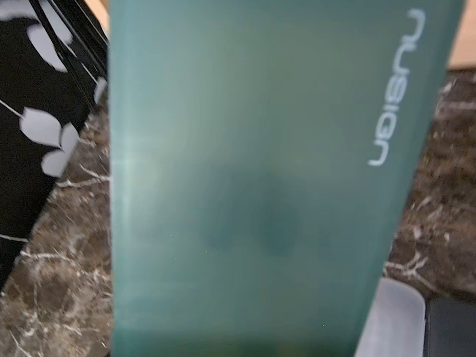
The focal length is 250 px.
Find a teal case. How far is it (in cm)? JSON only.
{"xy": [273, 88], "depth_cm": 4.9}
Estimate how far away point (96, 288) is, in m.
0.456
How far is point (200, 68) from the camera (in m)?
0.048
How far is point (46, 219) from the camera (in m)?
0.566
